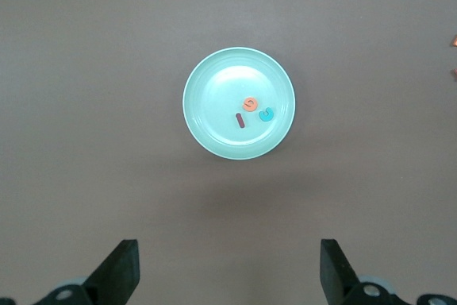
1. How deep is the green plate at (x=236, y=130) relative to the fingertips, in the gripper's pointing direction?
40.3 centimeters
